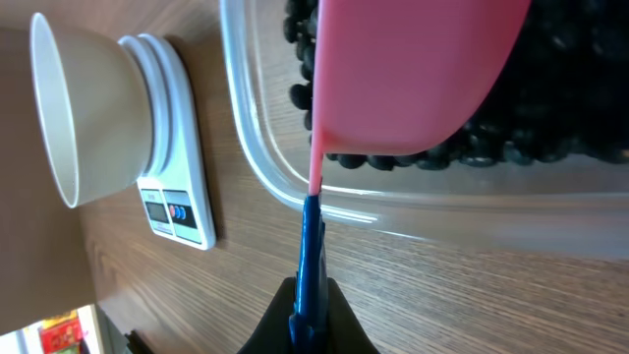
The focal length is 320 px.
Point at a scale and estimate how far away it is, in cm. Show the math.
Pixel: (171, 181)
Endpoints: (147, 34), (182, 243)
Apparent span = √((182 - 147)² + (243 - 34)²) = 212 px
True span ≈ 21.1 cm
Depth = focal length × true span / apparent span = 320 × 21.1 / 212 = 31.8 cm
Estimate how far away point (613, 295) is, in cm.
11.2
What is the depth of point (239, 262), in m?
0.296
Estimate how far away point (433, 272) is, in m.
0.159
